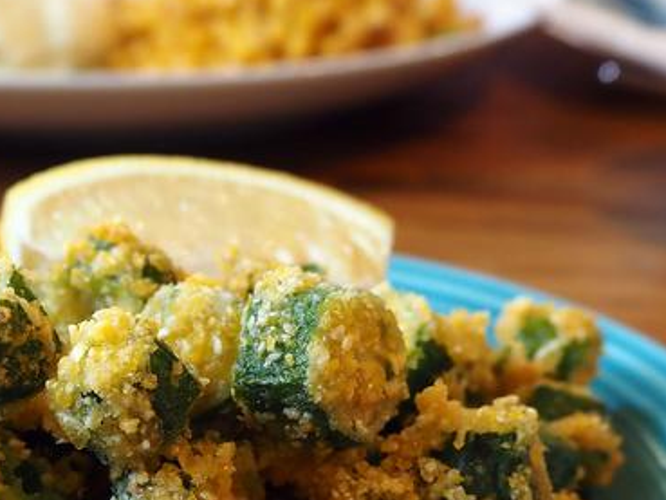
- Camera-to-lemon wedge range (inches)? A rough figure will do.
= 11
